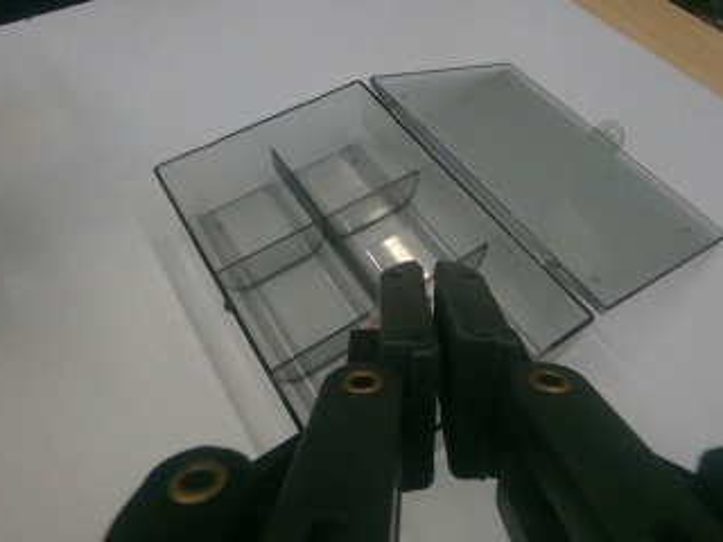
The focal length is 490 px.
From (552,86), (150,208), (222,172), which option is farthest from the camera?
(552,86)

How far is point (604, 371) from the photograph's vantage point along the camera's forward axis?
0.763 ft

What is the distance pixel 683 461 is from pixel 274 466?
219mm

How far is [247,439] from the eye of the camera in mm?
222

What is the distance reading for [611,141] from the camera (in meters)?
0.30

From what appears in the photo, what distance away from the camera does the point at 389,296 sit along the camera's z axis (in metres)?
0.09

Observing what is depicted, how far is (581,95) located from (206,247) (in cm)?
27.1

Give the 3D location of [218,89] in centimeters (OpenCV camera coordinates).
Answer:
(-10.2, -13.0, 35.2)

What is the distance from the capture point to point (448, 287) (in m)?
0.09

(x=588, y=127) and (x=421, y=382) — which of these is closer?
(x=421, y=382)

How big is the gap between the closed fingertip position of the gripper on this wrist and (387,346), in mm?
36

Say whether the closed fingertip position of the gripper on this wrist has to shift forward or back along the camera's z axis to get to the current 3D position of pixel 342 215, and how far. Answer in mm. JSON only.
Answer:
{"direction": "forward", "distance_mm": 148}

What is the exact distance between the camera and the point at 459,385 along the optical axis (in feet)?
0.25

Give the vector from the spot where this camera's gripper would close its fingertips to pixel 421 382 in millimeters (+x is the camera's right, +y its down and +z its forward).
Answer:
(-3, 11, -37)

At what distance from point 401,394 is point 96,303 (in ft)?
0.79

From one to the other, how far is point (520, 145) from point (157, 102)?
0.25 meters

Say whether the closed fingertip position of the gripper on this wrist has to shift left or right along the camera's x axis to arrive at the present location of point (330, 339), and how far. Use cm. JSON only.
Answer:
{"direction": "left", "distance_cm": 2.5}

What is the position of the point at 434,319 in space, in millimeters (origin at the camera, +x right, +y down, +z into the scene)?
(14, 9, 91)

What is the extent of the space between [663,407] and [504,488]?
0.635 ft

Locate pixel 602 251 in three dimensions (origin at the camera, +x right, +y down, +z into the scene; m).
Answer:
(0.133, -0.011, 0.268)

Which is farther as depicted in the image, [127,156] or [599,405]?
[127,156]

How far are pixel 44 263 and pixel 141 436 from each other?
123 mm

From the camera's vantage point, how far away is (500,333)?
0.08 meters

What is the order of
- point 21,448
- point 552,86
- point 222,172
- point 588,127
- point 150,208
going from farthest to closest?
point 552,86 → point 588,127 → point 150,208 → point 222,172 → point 21,448

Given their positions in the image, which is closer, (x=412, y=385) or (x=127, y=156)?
(x=412, y=385)

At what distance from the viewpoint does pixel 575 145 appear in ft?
1.01

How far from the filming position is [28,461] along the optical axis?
22.0 cm
